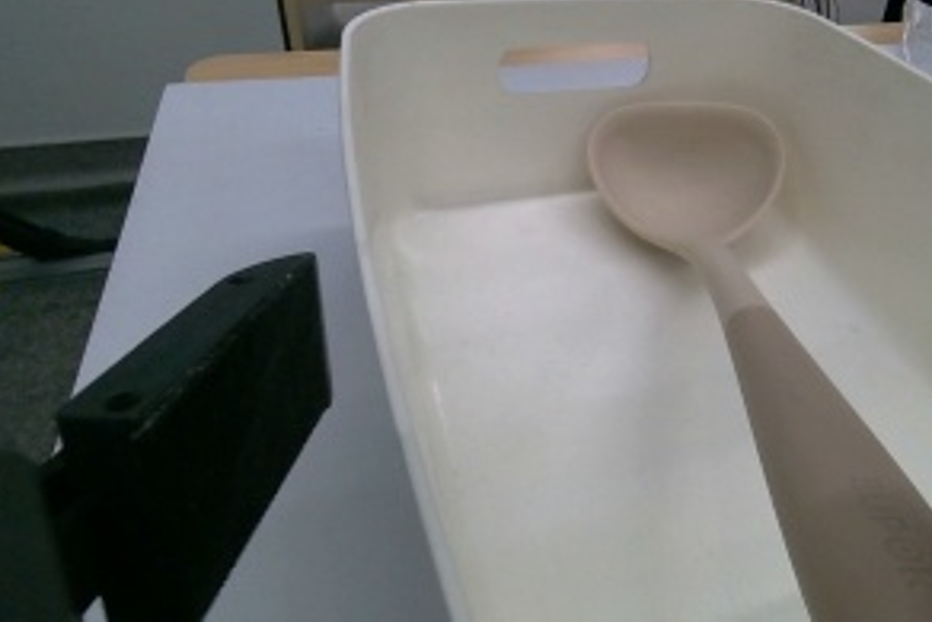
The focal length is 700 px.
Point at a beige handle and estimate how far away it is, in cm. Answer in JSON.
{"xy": [885, 569], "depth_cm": 8.3}
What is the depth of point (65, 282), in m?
1.15
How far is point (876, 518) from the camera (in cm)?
9.0
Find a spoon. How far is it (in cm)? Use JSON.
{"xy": [684, 157], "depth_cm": 31.9}
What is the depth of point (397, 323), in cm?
25.3
